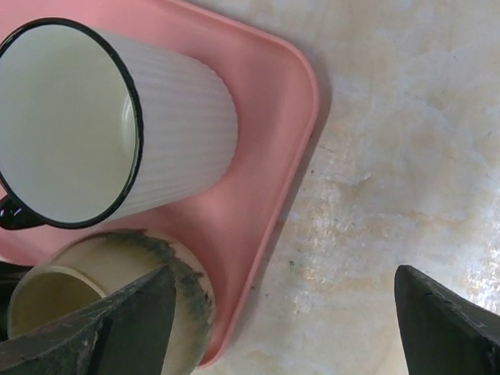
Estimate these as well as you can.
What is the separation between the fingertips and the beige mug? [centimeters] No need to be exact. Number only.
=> 12
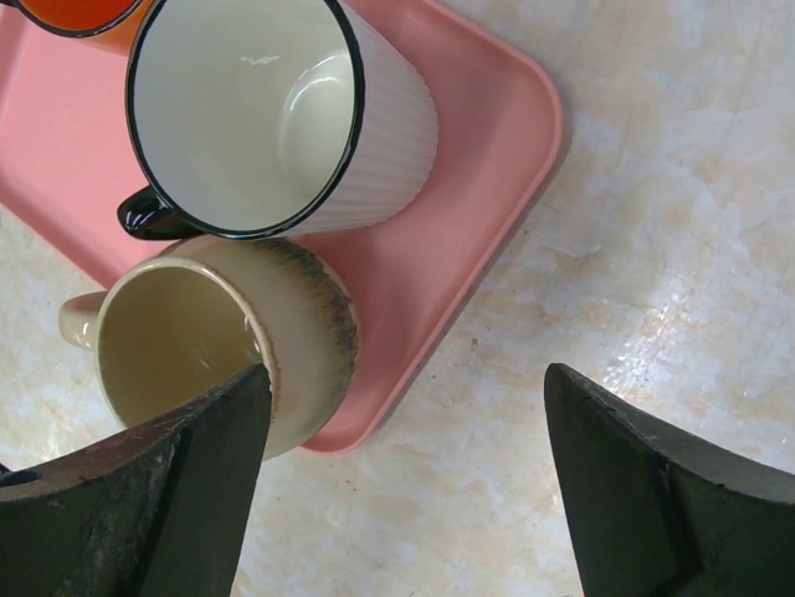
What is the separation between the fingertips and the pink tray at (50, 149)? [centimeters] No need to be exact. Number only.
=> 30
